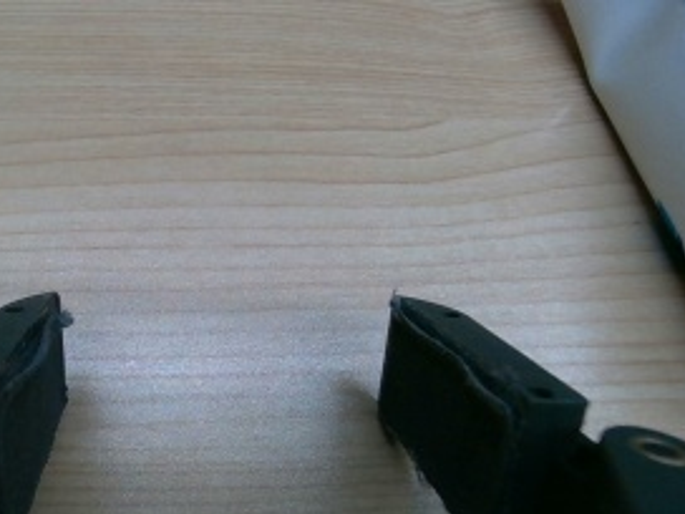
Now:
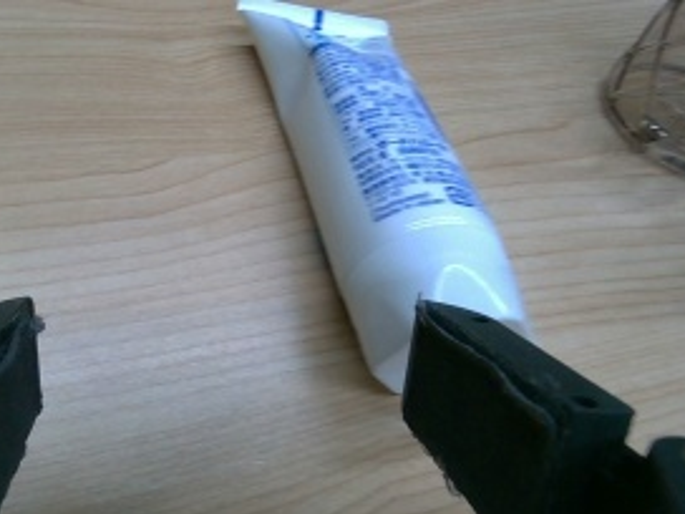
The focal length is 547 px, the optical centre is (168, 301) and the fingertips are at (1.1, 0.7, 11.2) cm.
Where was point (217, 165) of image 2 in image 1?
[507, 131]
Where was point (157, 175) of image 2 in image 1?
[431, 136]
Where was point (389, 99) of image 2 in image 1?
out of view
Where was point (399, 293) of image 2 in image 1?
out of view
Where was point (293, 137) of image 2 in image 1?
[611, 106]
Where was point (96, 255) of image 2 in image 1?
[359, 221]
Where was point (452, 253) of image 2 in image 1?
out of view
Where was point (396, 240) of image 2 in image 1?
out of view
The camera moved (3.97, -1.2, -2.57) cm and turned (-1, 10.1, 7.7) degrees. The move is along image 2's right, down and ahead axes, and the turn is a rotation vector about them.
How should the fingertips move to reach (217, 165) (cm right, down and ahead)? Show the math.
Same point in image 1: (507, 131)
Lens distortion: small
Corrected for the turn = (507, 131) rotated by (1, -10.1, -7.7) degrees = (364, 100)
Parallax in x = 364 - 217 = 147 px
Pixels from centre = 364 - 168 = 196 px
Depth = (focal length * move right - pixels from centre * move ahead) / parallax = (547 * 3.97 - 196 * (-2.57)) / 147 = (2171.59 - (-503.72)) / 147 = 2675.31 / 147 = 18.2 cm
Right of the camera = (x - centre x) * depth / focal length = (217 - 168) * 18.2 / 547 = 1.6 cm
Down from the camera = (y - centre y) * depth / focal length = (165 - 301) * 18.2 / 547 = -4.5 cm
From the fingertips = (right, down, depth) - fingertips = (1.6, -4.5, 18.2) - (1.1, 0.7, 11.2) = (0.5, -5.2, 7.0) cm
If I closed now, would that point be between the fingertips? no
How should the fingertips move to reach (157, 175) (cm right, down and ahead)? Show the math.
Same point in image 1: (431, 136)
Lens distortion: small
Corrected for the turn = (431, 136) rotated by (1, -10.1, -7.7) degrees = (299, 110)
Parallax in x = 299 - 157 = 142 px
Pixels from centre = 299 - 168 = 131 px
Depth = (focal length * move right - pixels from centre * move ahead) / parallax = (547 * 3.97 - 131 * (-2.57)) / 142 = (2171.59 - (-336.67)) / 142 = 2508.26 / 142 = 17.7 cm
Right of the camera = (x - centre x) * depth / focal length = (157 - 168) * 17.7 / 547 = -0.4 cm
Down from the camera = (y - centre y) * depth / focal length = (175 - 301) * 17.7 / 547 = -4.1 cm
From the fingertips = (right, down, depth) - fingertips = (-0.4, -4.1, 17.7) - (1.1, 0.7, 11.2) = (-1.5, -4.8, 6.5) cm
If I closed now, would that point be between the fingertips? no
